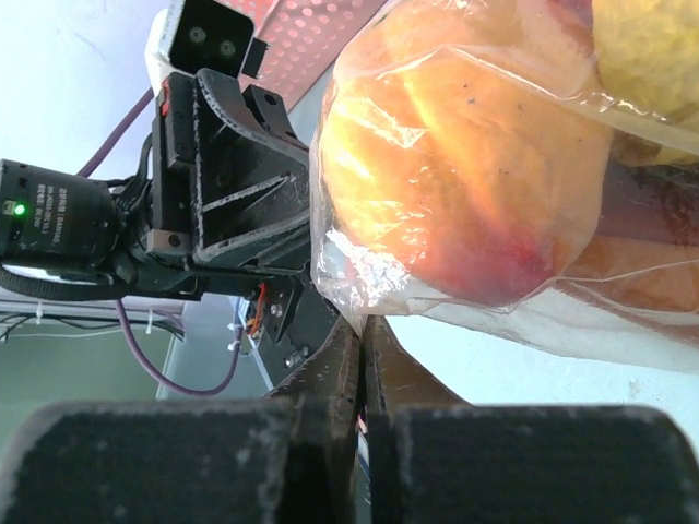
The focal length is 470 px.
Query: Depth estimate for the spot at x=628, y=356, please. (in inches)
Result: I'd say 7.5 inches.
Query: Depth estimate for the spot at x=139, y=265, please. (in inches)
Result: I'd say 11.4 inches.
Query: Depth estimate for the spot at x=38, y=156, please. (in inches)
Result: I'd say 26.5 inches.
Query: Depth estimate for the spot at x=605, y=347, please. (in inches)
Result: I'd say 7.8 inches.
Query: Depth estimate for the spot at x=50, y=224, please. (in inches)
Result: I'd say 9.9 inches.
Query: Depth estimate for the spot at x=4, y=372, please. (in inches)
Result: I'd say 29.6 inches.
